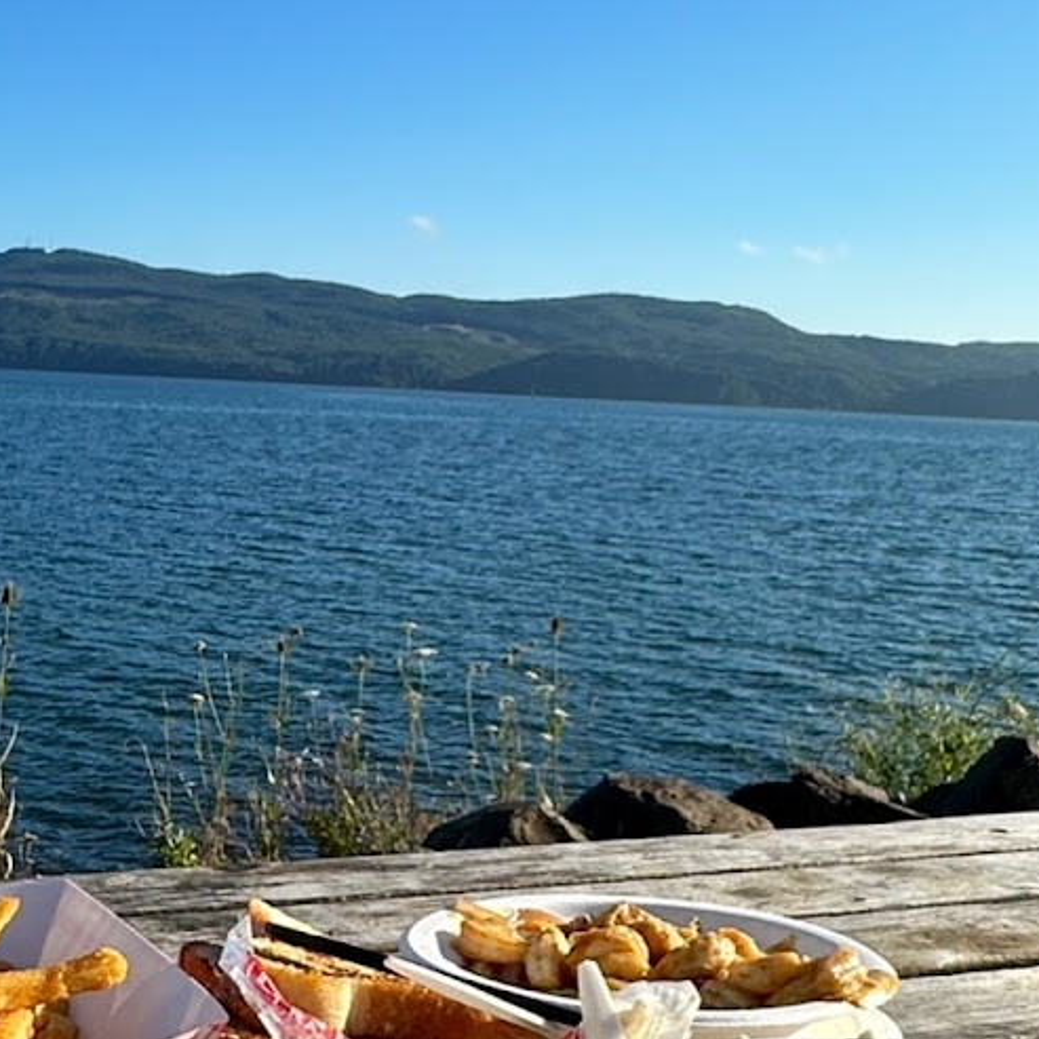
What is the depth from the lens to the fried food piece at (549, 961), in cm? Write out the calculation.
Edge pixels: (551, 922), (542, 991)
Actual span across the view ≈ 2.2 cm
Span in the image = sqrt((551 - 542)^2 + (991 - 922)^2) = 70 px
Focal length ≈ 1730 px
Distance from the camera = focal length * actual span / span in the image = 1730 * 2.2 / 70 = 54.4 cm
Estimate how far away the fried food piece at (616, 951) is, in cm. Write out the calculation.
Edge pixels: (572, 955), (649, 955)
Actual span across the view ≈ 2.5 cm
Span in the image = 649 - 572 = 77 px
Distance from the camera = focal length * actual span / span in the image = 1730 * 2.5 / 77 = 56.2 cm
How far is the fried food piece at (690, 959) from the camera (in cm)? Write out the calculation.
Edge pixels: (660, 958), (735, 957)
Actual span across the view ≈ 2.4 cm
Span in the image = sqrt((735 - 660)^2 + (958 - 957)^2) = 75 px
Distance from the camera = focal length * actual span / span in the image = 1730 * 2.4 / 75 = 55.4 cm
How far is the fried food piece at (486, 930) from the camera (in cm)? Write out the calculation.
Edge pixels: (455, 936), (526, 936)
Actual span across the view ≈ 2.3 cm
Span in the image = 526 - 455 = 71 px
Distance from the camera = focal length * actual span / span in the image = 1730 * 2.3 / 71 = 56.0 cm
